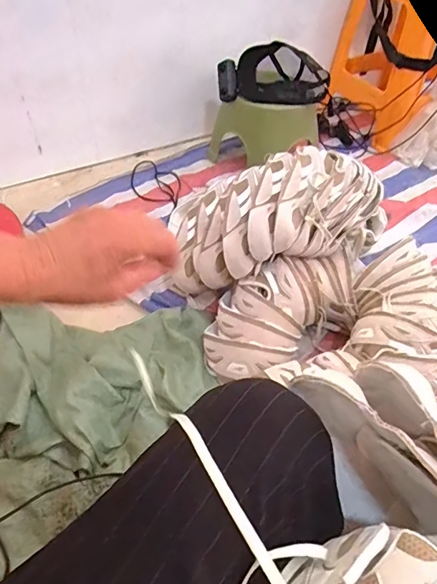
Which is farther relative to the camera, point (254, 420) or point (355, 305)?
point (355, 305)

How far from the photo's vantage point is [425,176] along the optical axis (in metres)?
1.45

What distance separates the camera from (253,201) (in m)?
0.83

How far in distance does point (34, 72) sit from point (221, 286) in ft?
2.89

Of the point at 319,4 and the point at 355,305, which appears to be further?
the point at 319,4

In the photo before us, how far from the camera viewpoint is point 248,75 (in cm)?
128.4

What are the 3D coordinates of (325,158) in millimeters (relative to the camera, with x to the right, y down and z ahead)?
(203, -252, 875)

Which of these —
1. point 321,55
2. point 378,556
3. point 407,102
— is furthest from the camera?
point 321,55

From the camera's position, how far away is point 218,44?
4.901ft

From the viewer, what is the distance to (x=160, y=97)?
1574 mm

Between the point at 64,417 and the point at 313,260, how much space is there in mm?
554

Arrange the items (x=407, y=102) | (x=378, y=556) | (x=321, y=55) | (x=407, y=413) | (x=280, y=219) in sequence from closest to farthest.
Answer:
(x=378, y=556) → (x=407, y=413) → (x=280, y=219) → (x=407, y=102) → (x=321, y=55)

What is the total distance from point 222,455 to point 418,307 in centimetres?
60.4

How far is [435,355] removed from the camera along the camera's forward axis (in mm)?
797

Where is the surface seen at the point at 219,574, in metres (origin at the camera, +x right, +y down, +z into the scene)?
(0.001, 0.197, 0.322)

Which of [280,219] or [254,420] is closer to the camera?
[254,420]

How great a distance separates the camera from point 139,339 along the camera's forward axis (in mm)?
922

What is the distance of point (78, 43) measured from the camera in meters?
1.37

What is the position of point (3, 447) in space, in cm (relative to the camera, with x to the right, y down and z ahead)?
(-37.6, 27.1, 80.5)

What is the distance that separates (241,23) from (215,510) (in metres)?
1.49

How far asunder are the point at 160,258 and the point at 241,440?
0.15m

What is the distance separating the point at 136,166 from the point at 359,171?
2.666ft

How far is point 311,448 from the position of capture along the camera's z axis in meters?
0.38
